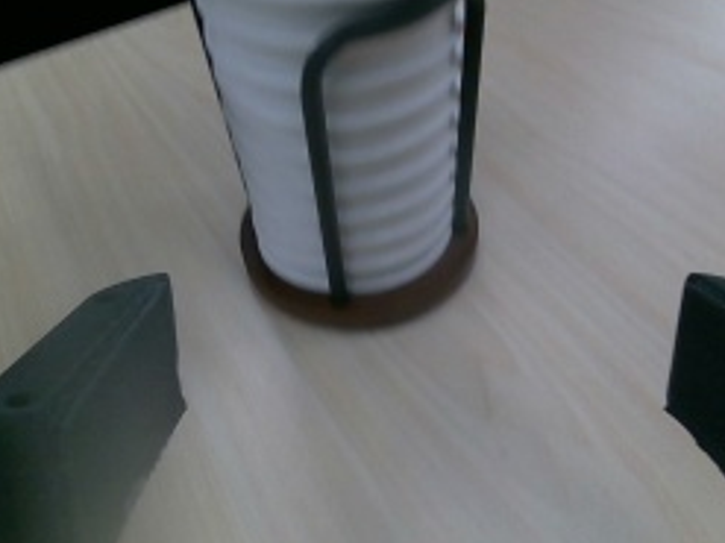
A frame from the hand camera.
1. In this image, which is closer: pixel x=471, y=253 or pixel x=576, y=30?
Pixel x=471, y=253 sits closer.
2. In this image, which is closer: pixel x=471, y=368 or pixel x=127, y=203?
Pixel x=471, y=368 sits closer.
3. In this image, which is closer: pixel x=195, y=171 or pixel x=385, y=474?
Pixel x=385, y=474 sits closer.
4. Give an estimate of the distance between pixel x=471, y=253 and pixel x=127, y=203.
Estimated: 17.8 cm.
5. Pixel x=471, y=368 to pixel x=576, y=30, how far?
It comes to 26.1 cm.
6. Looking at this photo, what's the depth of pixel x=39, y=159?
Its depth is about 35.8 cm.
